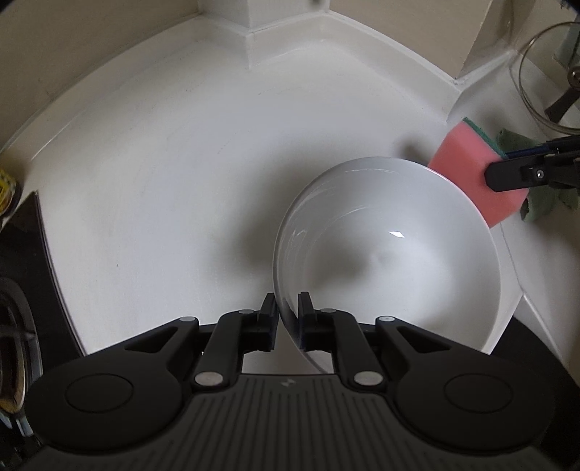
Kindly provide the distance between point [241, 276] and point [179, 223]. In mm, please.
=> 91
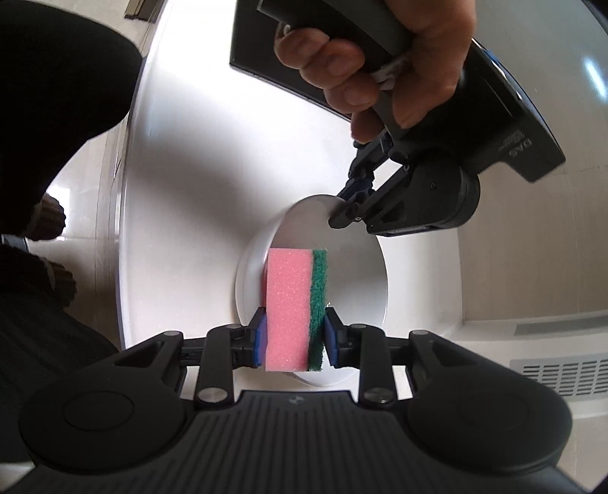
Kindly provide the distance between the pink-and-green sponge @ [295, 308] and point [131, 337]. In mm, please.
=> 151
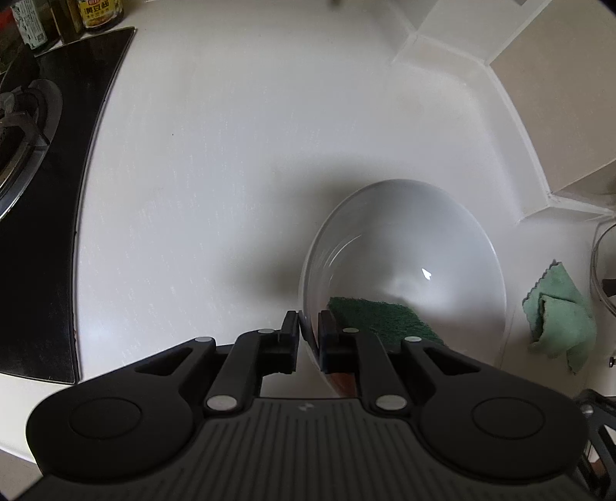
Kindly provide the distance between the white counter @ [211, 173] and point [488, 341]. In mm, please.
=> 261
